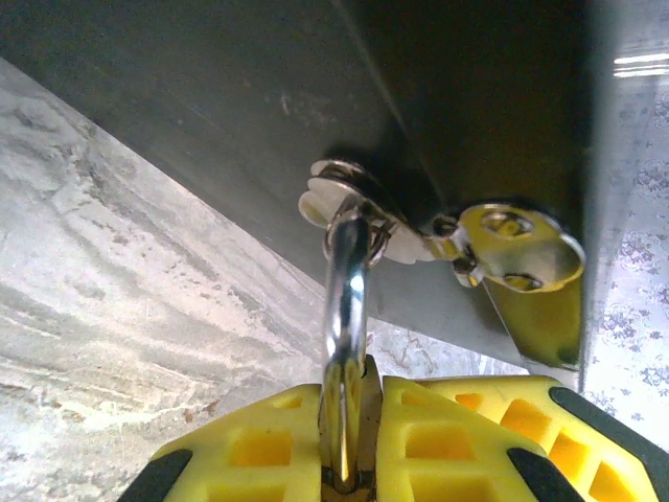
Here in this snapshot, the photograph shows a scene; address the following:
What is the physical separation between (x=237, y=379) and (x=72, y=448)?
0.046m

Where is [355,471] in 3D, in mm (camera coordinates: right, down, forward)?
(3, 36, 67)

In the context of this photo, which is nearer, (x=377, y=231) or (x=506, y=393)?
(x=377, y=231)

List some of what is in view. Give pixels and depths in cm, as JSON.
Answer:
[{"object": "padlock", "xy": [343, 303], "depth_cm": 6.2}, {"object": "hasp", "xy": [361, 204], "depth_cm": 6.6}]

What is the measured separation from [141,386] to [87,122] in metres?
0.061

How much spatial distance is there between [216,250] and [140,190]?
2.6 cm

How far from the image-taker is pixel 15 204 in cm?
7.2

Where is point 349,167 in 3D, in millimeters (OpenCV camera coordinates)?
(2, -13, 65)

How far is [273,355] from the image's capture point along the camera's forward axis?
136 mm

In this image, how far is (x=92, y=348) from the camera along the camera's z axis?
8.8cm

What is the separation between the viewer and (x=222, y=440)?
68 mm

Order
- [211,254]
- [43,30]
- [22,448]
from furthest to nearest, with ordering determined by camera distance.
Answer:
[211,254]
[22,448]
[43,30]

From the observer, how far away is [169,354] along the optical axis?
0.104 metres

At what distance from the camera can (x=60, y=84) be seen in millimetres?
70

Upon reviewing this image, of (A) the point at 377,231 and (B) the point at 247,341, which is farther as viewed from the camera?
(B) the point at 247,341

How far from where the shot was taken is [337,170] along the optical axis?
0.067m

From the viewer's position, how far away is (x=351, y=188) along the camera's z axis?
0.065 m

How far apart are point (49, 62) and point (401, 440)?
0.084 meters
